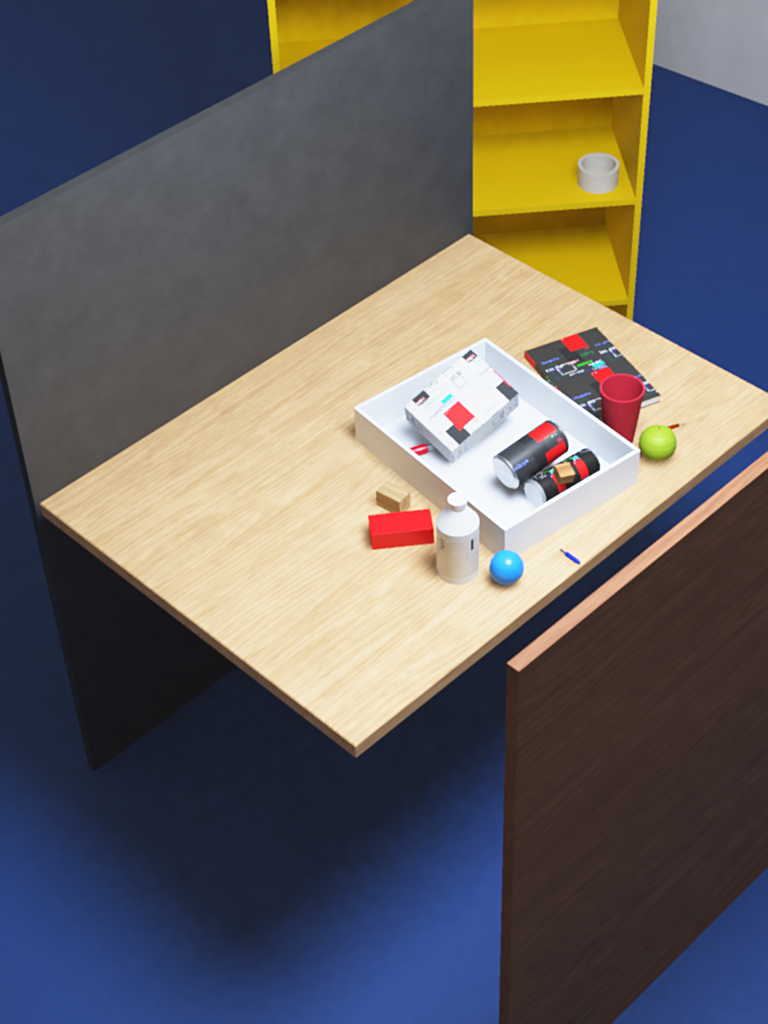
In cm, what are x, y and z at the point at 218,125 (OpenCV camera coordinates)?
(-27.3, -63.7, 300.2)

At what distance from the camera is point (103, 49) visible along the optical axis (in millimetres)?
5700

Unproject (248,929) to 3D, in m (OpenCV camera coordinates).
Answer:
(-0.249, 0.767, 3.347)

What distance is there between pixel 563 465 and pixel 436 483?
0.214 m

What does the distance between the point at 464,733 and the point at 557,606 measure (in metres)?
0.404

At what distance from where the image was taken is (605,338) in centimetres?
338.5

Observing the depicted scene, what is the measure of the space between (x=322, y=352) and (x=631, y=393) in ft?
1.976

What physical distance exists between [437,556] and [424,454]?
288 millimetres

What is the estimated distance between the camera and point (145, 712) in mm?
3654

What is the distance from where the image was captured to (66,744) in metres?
3.677

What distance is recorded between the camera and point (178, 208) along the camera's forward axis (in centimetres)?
302.8

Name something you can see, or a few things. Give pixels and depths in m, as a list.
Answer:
- block (392, 498): 3.060 m
- cup (621, 404): 3.102 m

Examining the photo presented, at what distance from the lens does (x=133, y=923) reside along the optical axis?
336.4 cm

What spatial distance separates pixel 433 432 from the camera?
10.260 feet

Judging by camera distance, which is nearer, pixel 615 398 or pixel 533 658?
pixel 533 658

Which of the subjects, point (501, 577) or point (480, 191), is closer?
point (501, 577)

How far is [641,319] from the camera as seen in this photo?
4.624 metres

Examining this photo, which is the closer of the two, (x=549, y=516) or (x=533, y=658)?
(x=533, y=658)
